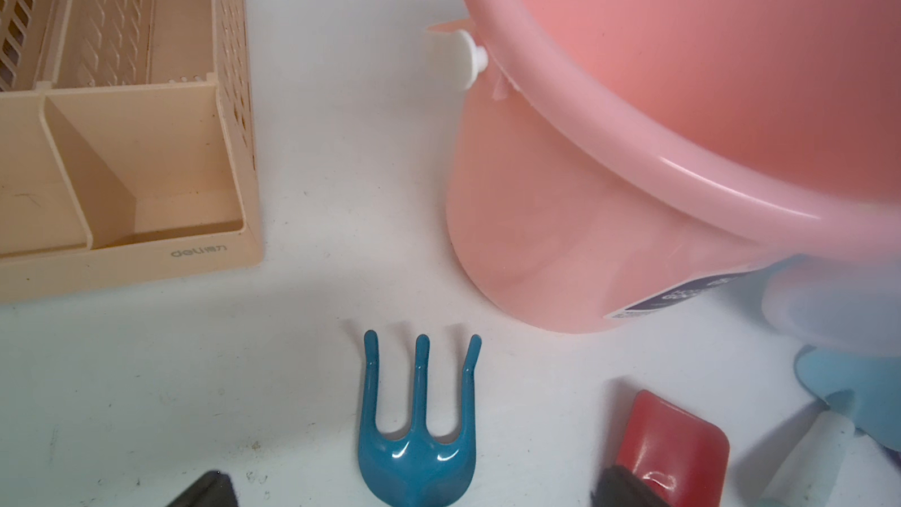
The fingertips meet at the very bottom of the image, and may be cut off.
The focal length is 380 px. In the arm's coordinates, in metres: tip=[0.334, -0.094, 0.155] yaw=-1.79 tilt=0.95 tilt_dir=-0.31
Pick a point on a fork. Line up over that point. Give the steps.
Fork: pixel (417, 451)
Where the gripper would land: (386, 481)
Offset right in the image: about 0.018 m
Offset up in the image: about 0.014 m
Image right, in the arm's axes = (cos(yaw), sin(yaw)) = (cos(-1.79), sin(-1.79)) = (-0.217, -0.976)
Image up, in the arm's axes = (-sin(yaw), cos(yaw)) = (0.976, -0.217)
Move = offset right * image right + offset up * image up = 0.018 * (-0.217, -0.976) + 0.014 * (0.976, -0.217) = (0.010, -0.021) m
Target = tip + move = (0.334, -0.094) + (0.010, -0.021) = (0.344, -0.115) m
Distance to move = sqrt(0.010^2 + (-0.021)^2) = 0.023 m
Already lined up (within 0.02 m)? 0.023 >= 0.02, so no
